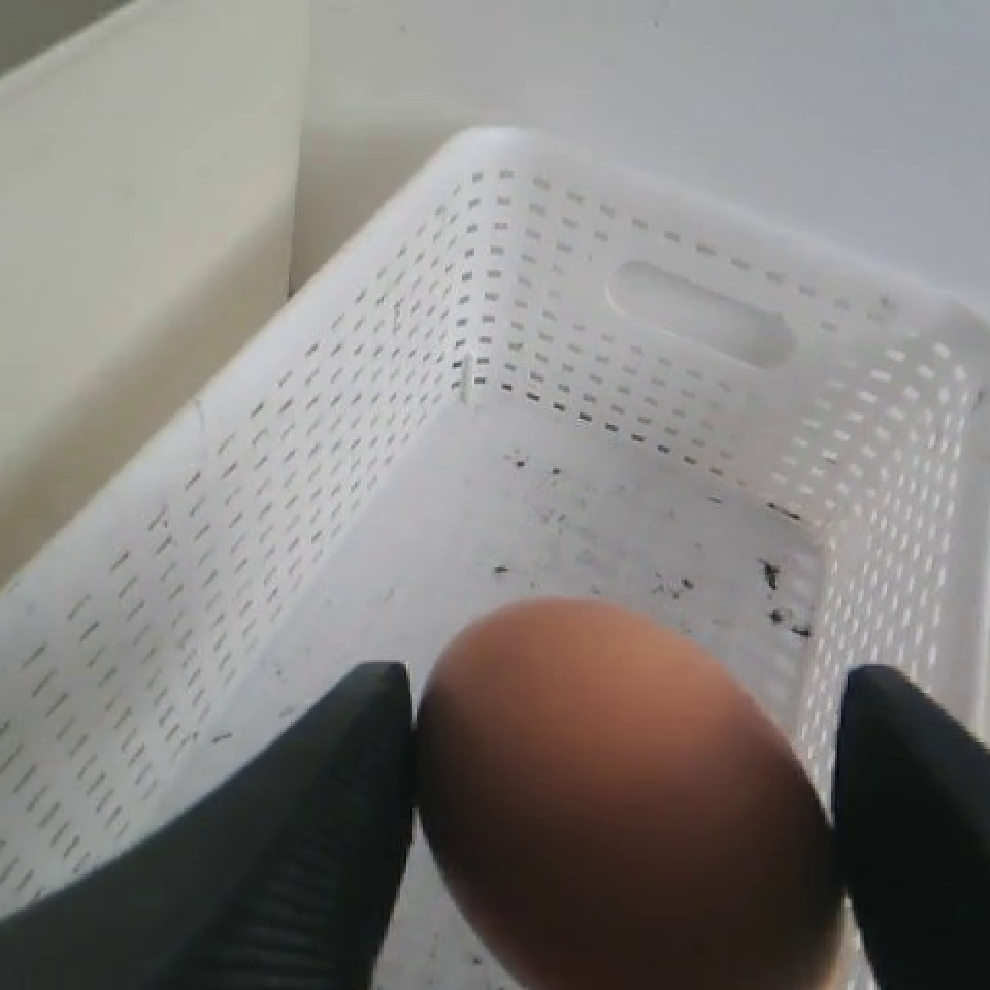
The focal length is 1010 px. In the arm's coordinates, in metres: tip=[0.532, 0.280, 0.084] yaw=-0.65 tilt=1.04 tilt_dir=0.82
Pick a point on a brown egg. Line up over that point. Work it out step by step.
Brown egg: at (621, 795)
Going straight down, the gripper lands at: (633, 741)
Offset right in the image: about -0.004 m
Offset up in the image: about -0.012 m
Image right, in the arm's axes = (cos(yaw), sin(yaw)) = (cos(-0.65), sin(-0.65)) = (0.796, -0.605)
Image up, in the arm's axes = (-sin(yaw), cos(yaw)) = (0.605, 0.796)
Move = offset right * image right + offset up * image up = -0.004 * (0.796, -0.605) + (-0.012) * (0.605, 0.796) = (-0.010, -0.007) m
New position = tip + move = (0.532, 0.280) + (-0.010, -0.007) = (0.522, 0.273) m
Distance to move = sqrt((-0.010)^2 + (-0.007)^2) = 0.012 m
Lined up before moving (within 0.02 m)? 0.012 < 0.02, so yes
